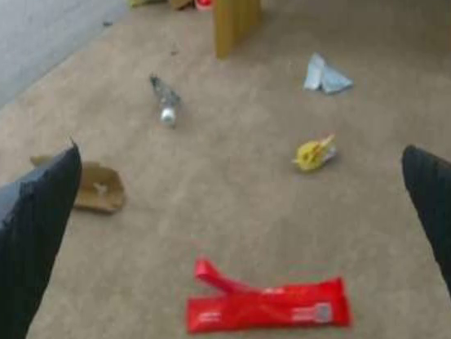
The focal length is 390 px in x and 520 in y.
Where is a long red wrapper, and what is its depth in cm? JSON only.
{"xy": [268, 305], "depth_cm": 56.6}
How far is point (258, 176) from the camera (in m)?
0.82
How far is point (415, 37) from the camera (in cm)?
118.5
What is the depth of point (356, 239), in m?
0.67
